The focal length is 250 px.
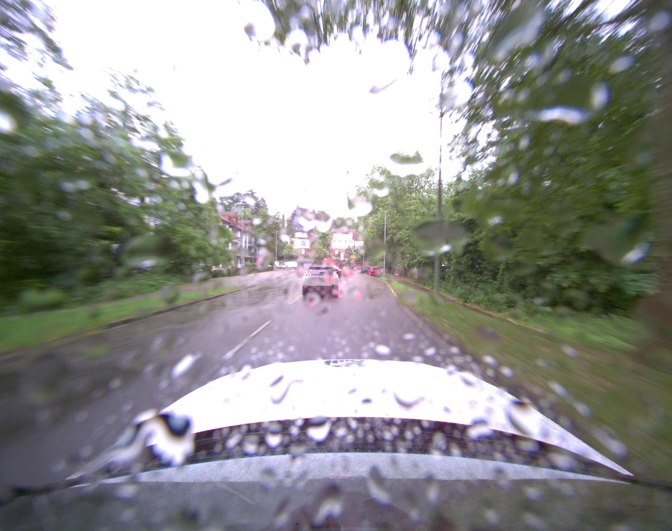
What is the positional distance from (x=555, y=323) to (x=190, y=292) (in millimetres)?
17474

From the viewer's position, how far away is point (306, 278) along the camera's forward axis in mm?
11577

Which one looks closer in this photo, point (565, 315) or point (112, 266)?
point (565, 315)

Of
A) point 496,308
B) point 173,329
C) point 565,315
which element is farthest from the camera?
point 496,308

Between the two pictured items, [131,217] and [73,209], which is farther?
[131,217]

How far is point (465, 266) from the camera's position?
19962 mm

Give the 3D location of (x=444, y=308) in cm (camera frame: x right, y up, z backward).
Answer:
(294, -125, -715)

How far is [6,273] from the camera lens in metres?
9.15

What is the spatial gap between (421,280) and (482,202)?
24315 millimetres

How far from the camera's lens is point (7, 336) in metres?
4.61

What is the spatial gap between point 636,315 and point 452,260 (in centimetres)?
1546

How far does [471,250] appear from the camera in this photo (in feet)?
74.1

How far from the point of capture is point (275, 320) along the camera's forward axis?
690 cm

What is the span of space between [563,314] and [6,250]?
2270cm

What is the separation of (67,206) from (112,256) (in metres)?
5.65

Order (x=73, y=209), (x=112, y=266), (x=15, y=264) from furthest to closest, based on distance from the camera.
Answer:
(x=112, y=266)
(x=73, y=209)
(x=15, y=264)

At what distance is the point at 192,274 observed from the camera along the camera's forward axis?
64.0ft

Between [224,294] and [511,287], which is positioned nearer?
[224,294]

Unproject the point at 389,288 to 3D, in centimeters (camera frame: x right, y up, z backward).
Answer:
(322, -160, -1655)

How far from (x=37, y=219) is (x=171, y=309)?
7.06 meters

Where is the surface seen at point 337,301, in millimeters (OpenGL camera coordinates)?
(-130, -1549, -10440)

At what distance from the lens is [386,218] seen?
34.9 m

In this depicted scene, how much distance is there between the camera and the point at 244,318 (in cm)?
717
